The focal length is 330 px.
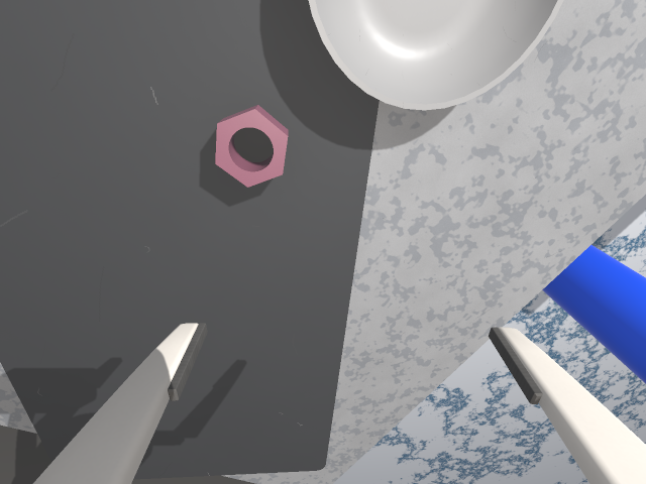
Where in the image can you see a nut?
(239, 163)

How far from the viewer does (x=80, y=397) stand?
0.297m

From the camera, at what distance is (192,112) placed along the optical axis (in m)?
0.195

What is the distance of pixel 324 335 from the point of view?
287 mm

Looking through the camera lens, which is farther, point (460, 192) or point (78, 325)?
point (78, 325)

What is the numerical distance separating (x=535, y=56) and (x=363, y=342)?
0.239 m

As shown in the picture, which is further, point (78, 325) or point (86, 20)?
point (78, 325)

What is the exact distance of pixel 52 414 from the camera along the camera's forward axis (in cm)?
30.5

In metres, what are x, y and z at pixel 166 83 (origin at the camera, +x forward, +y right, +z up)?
(0.187, -0.088, 0.089)

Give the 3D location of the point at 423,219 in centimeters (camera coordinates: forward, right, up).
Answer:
(24.3, 7.3, 1.6)

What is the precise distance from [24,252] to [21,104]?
0.100 meters

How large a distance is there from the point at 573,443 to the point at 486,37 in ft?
0.626

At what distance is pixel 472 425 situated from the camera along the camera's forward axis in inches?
62.77

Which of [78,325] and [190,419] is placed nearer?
[78,325]

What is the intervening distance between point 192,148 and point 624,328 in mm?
460

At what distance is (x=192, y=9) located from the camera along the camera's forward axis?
172mm

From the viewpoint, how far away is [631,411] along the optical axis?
1.657m

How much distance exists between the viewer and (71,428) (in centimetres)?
31.5
